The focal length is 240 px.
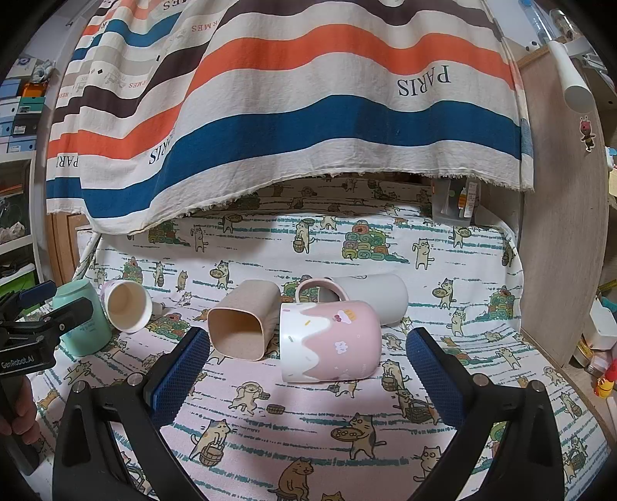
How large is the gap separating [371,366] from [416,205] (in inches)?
14.29

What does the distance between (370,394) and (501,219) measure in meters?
0.422

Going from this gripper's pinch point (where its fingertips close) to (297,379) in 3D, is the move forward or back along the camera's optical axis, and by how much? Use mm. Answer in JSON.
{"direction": "forward", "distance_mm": 72}

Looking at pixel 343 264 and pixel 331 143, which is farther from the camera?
pixel 343 264

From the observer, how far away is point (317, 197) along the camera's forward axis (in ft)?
1.575

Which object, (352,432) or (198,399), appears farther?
(198,399)

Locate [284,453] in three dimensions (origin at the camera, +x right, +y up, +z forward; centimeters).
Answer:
(-1.9, -15.2, 14.1)

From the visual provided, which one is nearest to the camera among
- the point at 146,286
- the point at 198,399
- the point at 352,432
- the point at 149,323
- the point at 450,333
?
the point at 352,432

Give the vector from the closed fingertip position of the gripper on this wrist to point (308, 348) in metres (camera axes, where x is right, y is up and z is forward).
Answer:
(-0.001, -0.038, 0.063)

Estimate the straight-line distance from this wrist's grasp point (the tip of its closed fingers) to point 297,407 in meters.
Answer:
0.119

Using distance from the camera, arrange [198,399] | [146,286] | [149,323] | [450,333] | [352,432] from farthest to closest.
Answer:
[146,286] > [450,333] > [149,323] > [198,399] > [352,432]

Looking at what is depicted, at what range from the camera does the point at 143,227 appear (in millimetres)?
333

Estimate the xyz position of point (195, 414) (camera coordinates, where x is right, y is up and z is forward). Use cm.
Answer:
(-10.5, -14.4, 16.8)

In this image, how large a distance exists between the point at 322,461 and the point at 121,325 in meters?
0.317

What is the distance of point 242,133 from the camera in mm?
275

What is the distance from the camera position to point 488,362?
224 millimetres

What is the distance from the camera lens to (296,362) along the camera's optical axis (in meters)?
0.191

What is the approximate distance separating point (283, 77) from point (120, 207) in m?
0.385

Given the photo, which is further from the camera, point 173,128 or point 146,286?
point 146,286

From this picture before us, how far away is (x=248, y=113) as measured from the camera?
272 mm

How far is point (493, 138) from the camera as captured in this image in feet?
0.777

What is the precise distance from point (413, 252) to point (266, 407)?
30.9cm

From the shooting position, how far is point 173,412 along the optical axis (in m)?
0.065

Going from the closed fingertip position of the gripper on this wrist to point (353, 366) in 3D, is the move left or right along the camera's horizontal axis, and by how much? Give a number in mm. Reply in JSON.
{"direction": "right", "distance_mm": 39}

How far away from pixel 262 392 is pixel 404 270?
28.2 cm

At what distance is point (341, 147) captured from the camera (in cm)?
27.7

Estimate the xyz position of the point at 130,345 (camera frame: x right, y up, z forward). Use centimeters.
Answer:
(-24.7, -11.9, 24.6)
